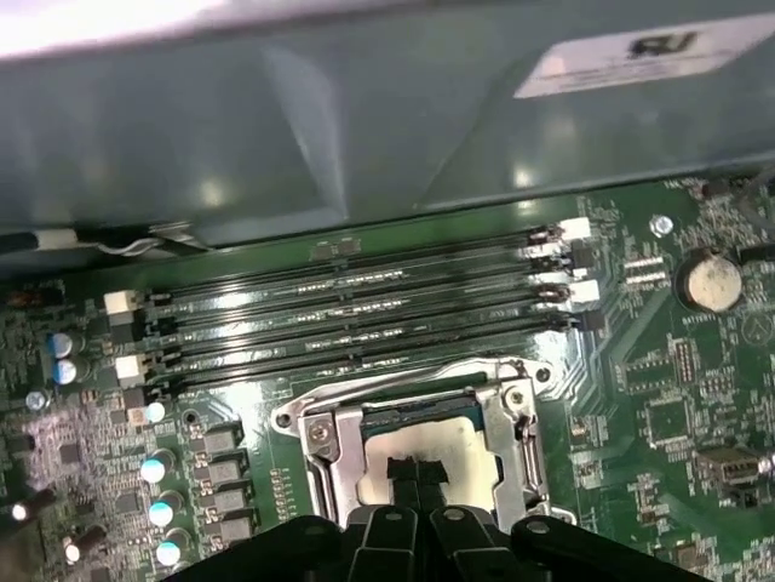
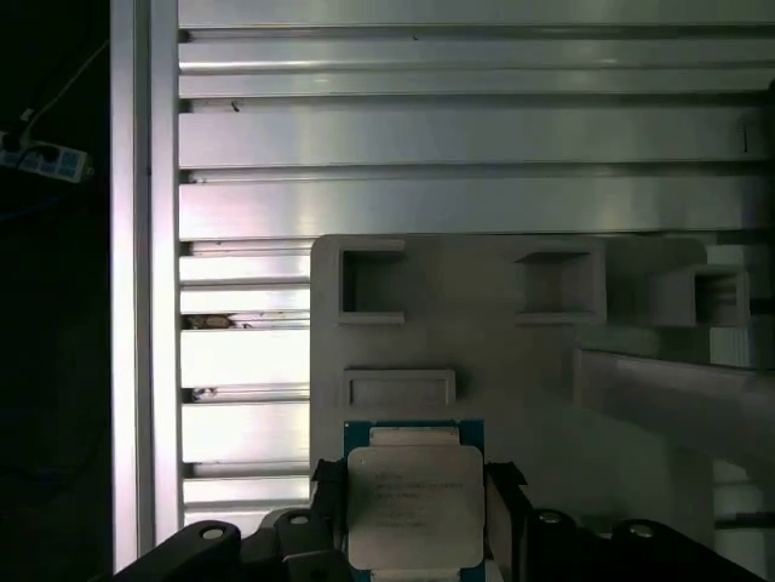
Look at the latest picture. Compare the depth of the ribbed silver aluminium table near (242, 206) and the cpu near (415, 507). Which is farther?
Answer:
the ribbed silver aluminium table
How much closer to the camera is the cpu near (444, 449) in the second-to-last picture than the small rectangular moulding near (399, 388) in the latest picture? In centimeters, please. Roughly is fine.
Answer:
8cm
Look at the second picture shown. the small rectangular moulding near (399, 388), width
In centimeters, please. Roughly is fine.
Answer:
around 2cm
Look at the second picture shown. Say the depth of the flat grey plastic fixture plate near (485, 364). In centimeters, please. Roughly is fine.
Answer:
around 26cm
